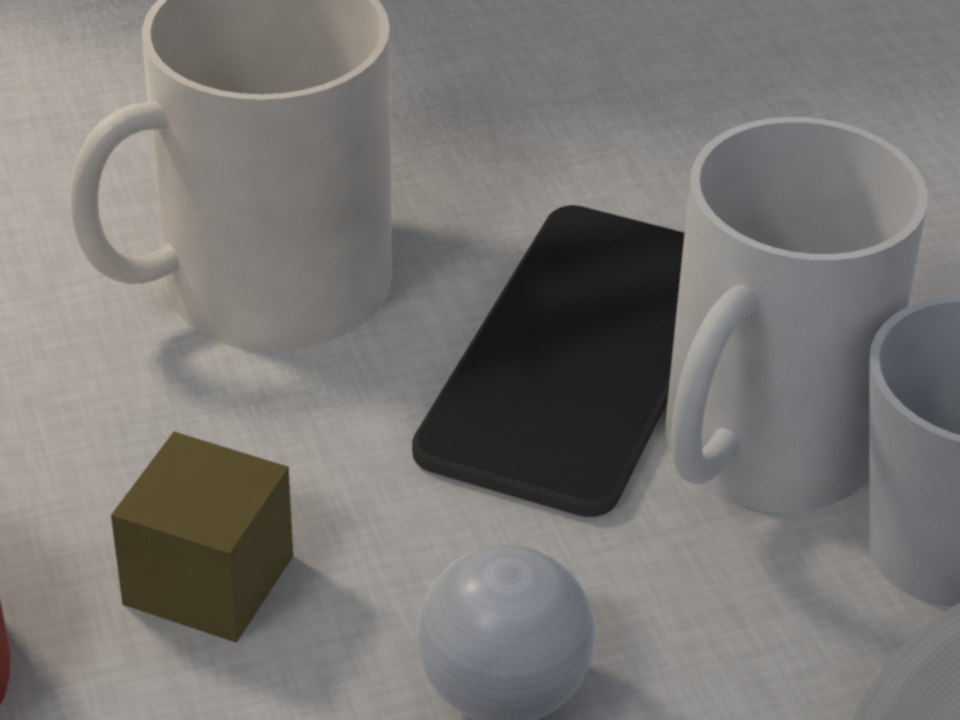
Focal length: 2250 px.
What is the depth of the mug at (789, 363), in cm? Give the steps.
Physical size ≈ 13.5 cm
Opposite edges: (773, 511), (816, 118)
Size in the image = √((816 - 773)² + (511 - 118)²) = 395 px
Distance = focal length × physical size / size in the image = 2250 × 13.5 / 395 = 76.9 cm
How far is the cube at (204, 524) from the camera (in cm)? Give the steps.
Physical size ≈ 5.9 cm
Opposite edges: (173, 621), (230, 449)
Size in the image = √((230 - 173)² + (621 - 449)²) = 181 px
Distance = focal length × physical size / size in the image = 2250 × 5.9 / 181 = 73.3 cm
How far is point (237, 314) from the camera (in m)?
0.82
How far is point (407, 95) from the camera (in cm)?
95.5
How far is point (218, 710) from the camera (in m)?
0.70
